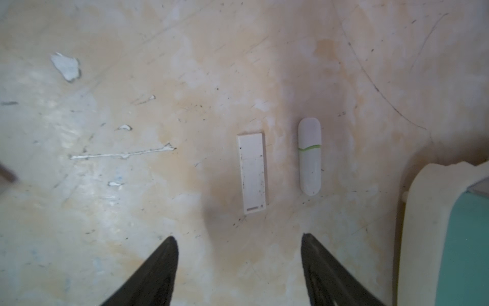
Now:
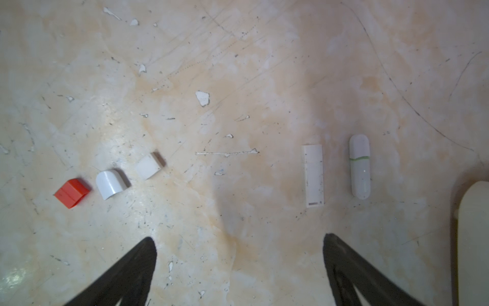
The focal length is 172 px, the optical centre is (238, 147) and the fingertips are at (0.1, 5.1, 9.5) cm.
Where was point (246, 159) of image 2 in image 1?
[157, 159]
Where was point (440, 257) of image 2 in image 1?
[386, 240]
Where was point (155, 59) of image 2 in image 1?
out of view
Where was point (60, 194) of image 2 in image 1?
out of view
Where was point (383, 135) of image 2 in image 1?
[337, 117]
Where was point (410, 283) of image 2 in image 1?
[357, 269]
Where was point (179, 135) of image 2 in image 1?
[32, 131]
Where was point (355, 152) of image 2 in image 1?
[304, 140]
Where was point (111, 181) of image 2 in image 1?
out of view
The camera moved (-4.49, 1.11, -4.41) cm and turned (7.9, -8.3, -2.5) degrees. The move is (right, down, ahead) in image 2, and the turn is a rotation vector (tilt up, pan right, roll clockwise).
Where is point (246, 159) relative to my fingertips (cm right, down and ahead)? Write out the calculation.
Match in image 1: (157, 159)
Lens distortion: small
Corrected for the turn = (157, 159) rotated by (-7.9, 8.3, 2.5) degrees = (184, 179)
Disparity in x = 184 - 246 = -62 px
Pixels from centre = 184 - 238 = -54 px
Depth = (focal length * move right - pixels from centre * move ahead) / disparity = (172 * (-4.49) - (-54) * (-4.41)) / (-62) = (-772.28 - 238.14) / (-62) = -1010.42 / (-62) = 16.3 cm
Right of the camera = (x - centre x) * depth / focal length = (246 - 238) * 16.3 / 172 = 0.8 cm
Down from the camera = (y - centre y) * depth / focal length = (159 - 147) * 16.3 / 172 = 1.1 cm
Offset = (right, down, depth) - fingertips = (0.8, 1.1, 16.3) - (0.1, 5.1, 9.5) = (0.7, -4.0, 6.8) cm
Between the fingers? no
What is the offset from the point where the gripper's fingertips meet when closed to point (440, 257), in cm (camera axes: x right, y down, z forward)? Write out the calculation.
Match in image 1: (386, 240)
Lens distortion: small
Corrected for the turn = (386, 240) rotated by (-7.9, 8.3, 2.5) degrees = (450, 302)
Disparity in y = 302 - 257 = 45 px
Pixels from centre = 302 - 147 = 155 px
Depth = (focal length * move down - pixels from centre * move ahead) / disparity = (172 * 1.11 - 155 * (-4.41)) / 45 = (190.92 - (-683.55)) / 45 = 874.47 / 45 = 19.4 cm
Right of the camera: about 22.9 cm
Down from the camera: about 11.6 cm
Offset = (right, down, depth) - fingertips = (22.9, 11.6, 19.4) - (0.1, 5.1, 9.5) = (22.8, 6.5, 9.9) cm
Between the fingers? no
